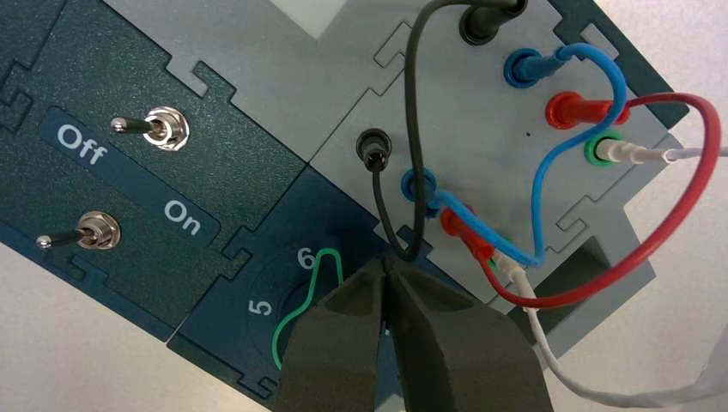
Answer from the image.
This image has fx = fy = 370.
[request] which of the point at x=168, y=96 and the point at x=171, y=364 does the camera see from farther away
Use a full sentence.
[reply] Looking at the point at x=168, y=96 and the point at x=171, y=364, the one further back is the point at x=171, y=364.
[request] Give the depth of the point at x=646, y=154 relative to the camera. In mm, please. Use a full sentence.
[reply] The estimated depth of the point at x=646, y=154 from the camera is 116 millimetres.
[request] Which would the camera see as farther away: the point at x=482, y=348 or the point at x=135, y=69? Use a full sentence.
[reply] Of the point at x=482, y=348 and the point at x=135, y=69, the camera is farther from the point at x=135, y=69.
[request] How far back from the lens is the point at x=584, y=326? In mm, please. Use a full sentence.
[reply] In camera coordinates, the point at x=584, y=326 has a depth of 164 millimetres.
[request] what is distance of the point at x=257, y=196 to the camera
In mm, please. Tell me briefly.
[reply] The depth of the point at x=257, y=196 is 145 millimetres.
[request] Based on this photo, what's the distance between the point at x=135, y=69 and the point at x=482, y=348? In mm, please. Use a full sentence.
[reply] The distance from the point at x=135, y=69 to the point at x=482, y=348 is 144 millimetres.
